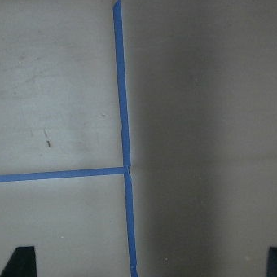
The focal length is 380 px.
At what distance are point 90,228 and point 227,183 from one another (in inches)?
7.96

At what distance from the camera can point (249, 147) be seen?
20.38 inches

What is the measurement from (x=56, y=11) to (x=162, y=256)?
0.371m

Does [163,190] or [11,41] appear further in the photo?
[163,190]

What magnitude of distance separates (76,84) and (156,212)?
0.212 meters

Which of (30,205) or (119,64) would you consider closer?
(119,64)

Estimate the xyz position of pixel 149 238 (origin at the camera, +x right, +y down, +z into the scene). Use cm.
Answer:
(1.6, 14.5, 55.6)

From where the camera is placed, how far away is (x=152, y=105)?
19.46 inches

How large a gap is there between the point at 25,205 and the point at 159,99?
239 mm

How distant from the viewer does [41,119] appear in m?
0.493

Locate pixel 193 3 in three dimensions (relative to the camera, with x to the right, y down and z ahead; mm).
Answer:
(65, -161, 457)

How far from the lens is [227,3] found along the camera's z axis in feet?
1.504

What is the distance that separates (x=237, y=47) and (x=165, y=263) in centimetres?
32.3

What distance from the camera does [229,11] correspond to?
0.461 m

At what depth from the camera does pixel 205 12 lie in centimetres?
46.0

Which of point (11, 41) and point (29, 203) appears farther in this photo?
point (29, 203)

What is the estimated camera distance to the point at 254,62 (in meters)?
0.482

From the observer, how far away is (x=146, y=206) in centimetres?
54.0

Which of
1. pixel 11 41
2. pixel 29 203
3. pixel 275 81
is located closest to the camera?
pixel 11 41

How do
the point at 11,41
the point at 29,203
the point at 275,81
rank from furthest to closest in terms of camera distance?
the point at 29,203
the point at 275,81
the point at 11,41

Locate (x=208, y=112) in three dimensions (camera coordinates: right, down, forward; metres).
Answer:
(0.090, -0.033, 0.500)

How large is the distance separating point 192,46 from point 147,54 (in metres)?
0.056

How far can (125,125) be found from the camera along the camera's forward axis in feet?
1.642
